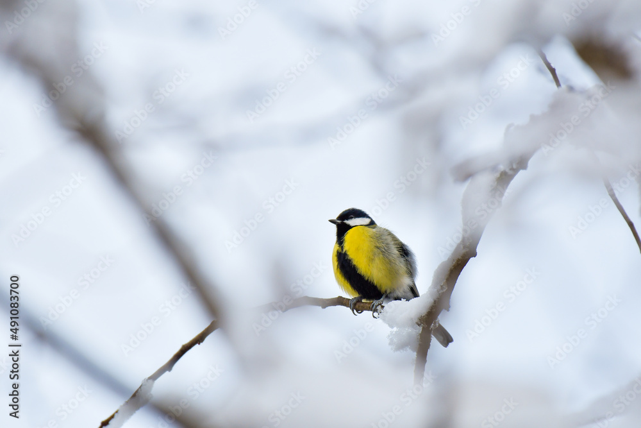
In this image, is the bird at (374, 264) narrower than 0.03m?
nope
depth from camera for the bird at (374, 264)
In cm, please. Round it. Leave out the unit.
49
